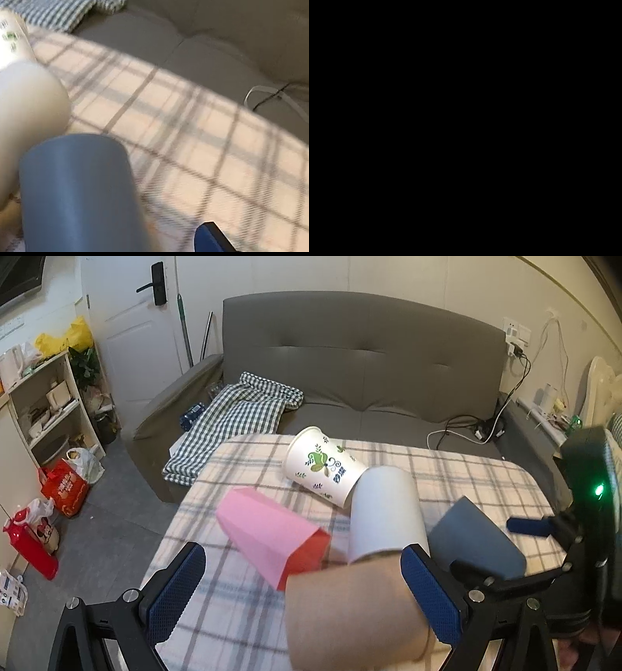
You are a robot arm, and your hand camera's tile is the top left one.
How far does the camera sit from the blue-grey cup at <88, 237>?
about 10.4 centimetres
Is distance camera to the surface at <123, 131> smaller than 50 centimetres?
yes
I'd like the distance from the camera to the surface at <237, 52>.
about 77.7 centimetres
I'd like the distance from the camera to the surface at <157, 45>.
about 71.5 centimetres
